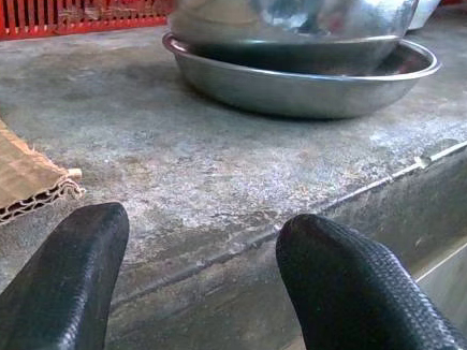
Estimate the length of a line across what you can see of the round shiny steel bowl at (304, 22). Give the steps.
Actual span ≈ 13.2 cm
Opposite edges: (169, 15), (405, 28)
Span in pixels = √((405 − 169)² + (28 − 15)²) = 236 px
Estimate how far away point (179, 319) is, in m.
0.141
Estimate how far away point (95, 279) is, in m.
0.072
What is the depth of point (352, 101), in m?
0.225
